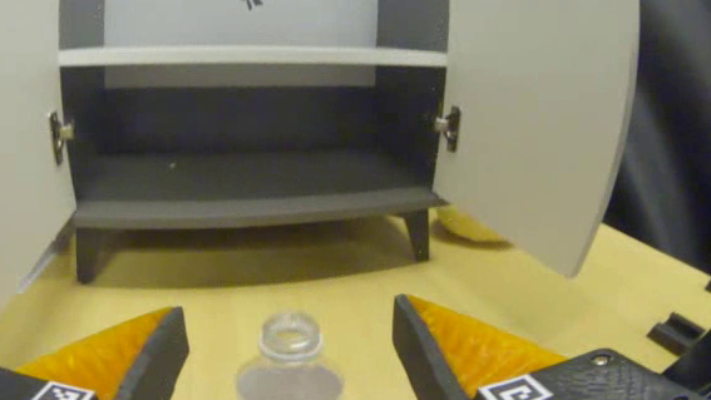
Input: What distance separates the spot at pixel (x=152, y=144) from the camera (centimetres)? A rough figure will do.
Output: 63 centimetres.
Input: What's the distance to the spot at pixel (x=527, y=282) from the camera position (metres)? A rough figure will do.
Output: Close to 0.55 metres.
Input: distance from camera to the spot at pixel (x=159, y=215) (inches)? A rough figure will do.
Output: The camera is 17 inches from the spot at pixel (x=159, y=215).
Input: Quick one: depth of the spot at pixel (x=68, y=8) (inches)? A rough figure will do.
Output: It's roughly 13 inches from the lens.
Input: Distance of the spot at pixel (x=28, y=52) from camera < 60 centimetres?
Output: Yes
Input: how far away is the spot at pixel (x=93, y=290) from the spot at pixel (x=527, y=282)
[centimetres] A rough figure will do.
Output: Looks like 59 centimetres.
